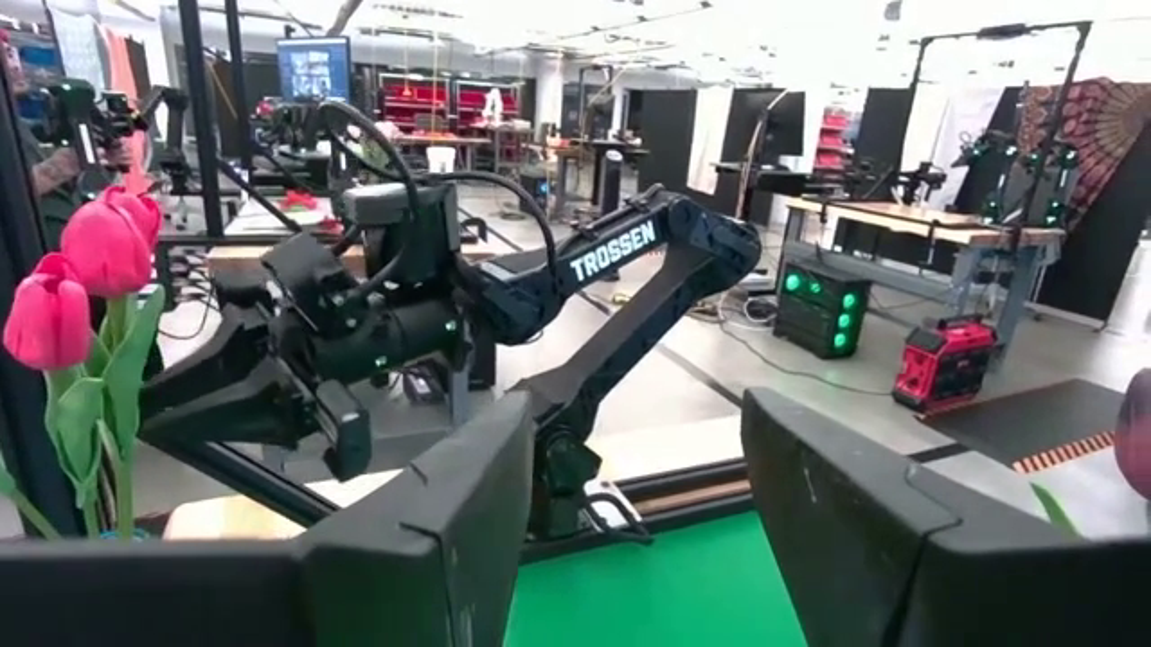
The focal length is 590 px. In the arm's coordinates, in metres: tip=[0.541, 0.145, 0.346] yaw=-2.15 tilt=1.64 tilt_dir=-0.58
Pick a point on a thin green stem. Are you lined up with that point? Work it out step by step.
Thin green stem: at (29, 505)
Going straight down, the gripper lands: below the picture
Gap right in the picture ≈ -0.343 m
Gap up in the picture ≈ 0.213 m
Picture right, in the arm's axes = (cos(yaw), sin(yaw)) = (cos(-2.15), sin(-2.15)) = (-0.547, -0.837)
Picture up, in the arm's axes = (-sin(yaw), cos(yaw)) = (0.837, -0.547)
Move = gap right × picture right + gap up × picture up = -0.343 × (-0.547, -0.837) + 0.213 × (0.837, -0.547) = (0.366, 0.171) m
Goal = tip + move = (0.541, 0.145) + (0.366, 0.171) = (0.907, 0.316) m
Length of the move = √(0.366² + 0.171²) = 0.404 m
Lined up (within 0.02 m)? 0.404 ≥ 0.02, so no
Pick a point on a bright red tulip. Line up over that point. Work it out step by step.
Bright red tulip: at (105, 248)
Going straight down, the gripper lands: below the picture
Gap right in the picture ≈ -0.246 m
Gap up in the picture ≈ 0.190 m
Picture right, in the arm's axes = (cos(yaw), sin(yaw)) = (cos(-2.15), sin(-2.15)) = (-0.547, -0.837)
Picture up, in the arm's axes = (-sin(yaw), cos(yaw)) = (0.837, -0.547)
Move = gap right × picture right + gap up × picture up = -0.246 × (-0.547, -0.837) + 0.190 × (0.837, -0.547) = (0.294, 0.102) m
Goal = tip + move = (0.541, 0.145) + (0.294, 0.102) = (0.835, 0.247) m
Length of the move = √(0.294² + 0.102²) = 0.311 m
Already lined up (within 0.02 m)? 0.311 ≥ 0.02, so no
